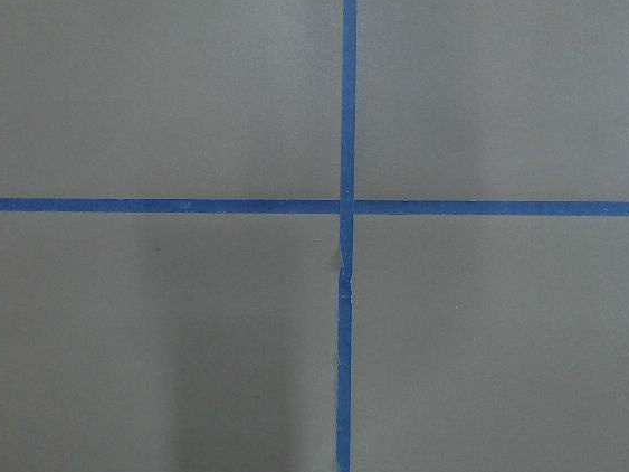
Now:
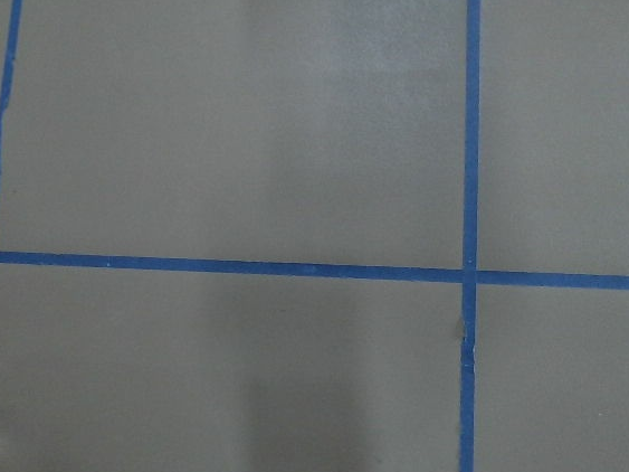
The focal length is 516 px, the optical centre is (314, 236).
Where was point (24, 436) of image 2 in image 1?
out of view
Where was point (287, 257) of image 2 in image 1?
[161, 193]
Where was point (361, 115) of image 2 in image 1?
[235, 42]
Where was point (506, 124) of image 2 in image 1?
[383, 50]
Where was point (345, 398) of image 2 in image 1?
[223, 335]
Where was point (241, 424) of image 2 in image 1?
[117, 367]
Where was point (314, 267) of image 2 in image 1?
[189, 203]
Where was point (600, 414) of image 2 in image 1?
[474, 339]
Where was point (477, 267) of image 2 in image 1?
[354, 197]
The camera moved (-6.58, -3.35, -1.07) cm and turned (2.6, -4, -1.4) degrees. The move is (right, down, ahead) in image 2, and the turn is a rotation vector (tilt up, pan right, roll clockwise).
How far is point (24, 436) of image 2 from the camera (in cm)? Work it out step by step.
Match in image 1: out of view, so can't triangulate
Depth by eye ~ 42.0 cm
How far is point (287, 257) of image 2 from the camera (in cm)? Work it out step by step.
Match in image 1: (161, 193)
Lens distortion: small
With the camera's turn undone = (161, 193) rotated by (-2.6, 4, 1.4) degrees = (201, 214)
Disparity in x = 201 - 287 = -86 px
Pixels from centre = 201 - 314 = -113 px
Depth = (focal length * move right - pixels from centre * move ahead) / disparity = (516 * (-6.58) - (-113) * (-1.07)) / (-86) = (-3395.28 - 120.91) / (-86) = -3516.19 / (-86) = 40.9 cm
